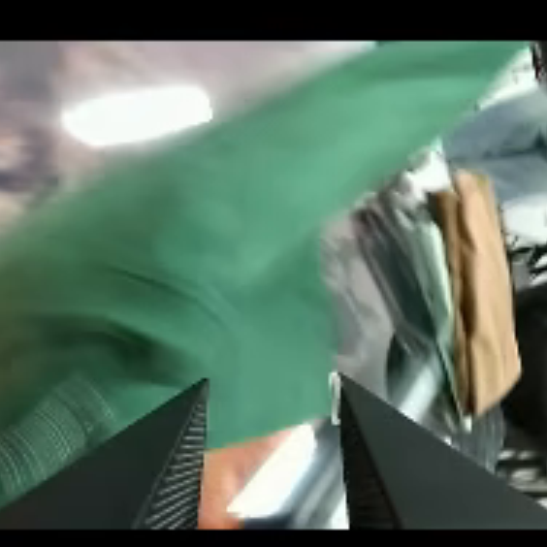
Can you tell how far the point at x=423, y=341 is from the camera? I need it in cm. 95.3 centimeters.
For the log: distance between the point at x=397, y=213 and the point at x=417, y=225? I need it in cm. 3.1 centimeters.
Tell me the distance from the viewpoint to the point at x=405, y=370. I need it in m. 0.888 meters.
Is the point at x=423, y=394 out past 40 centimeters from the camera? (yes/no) Yes.
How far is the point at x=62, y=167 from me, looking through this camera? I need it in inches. 17.8 inches.
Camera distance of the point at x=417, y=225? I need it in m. 0.905 meters.
